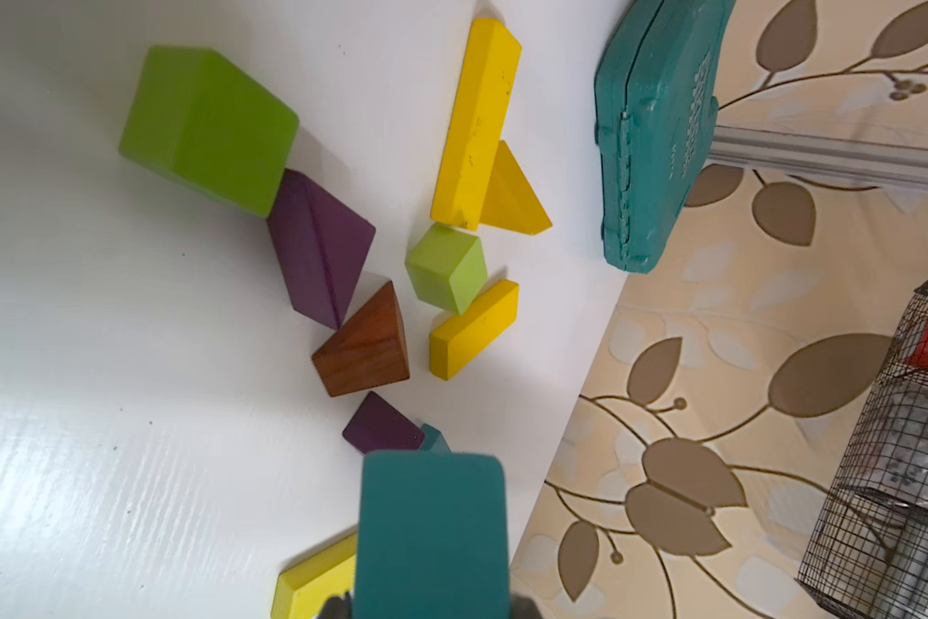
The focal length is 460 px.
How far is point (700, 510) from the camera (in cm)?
63.2
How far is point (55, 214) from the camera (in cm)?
12.0
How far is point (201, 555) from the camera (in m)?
0.200
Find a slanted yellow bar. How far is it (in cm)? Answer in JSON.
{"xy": [466, 333], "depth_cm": 29.5}
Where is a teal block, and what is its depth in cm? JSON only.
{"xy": [429, 618], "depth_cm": 8.1}
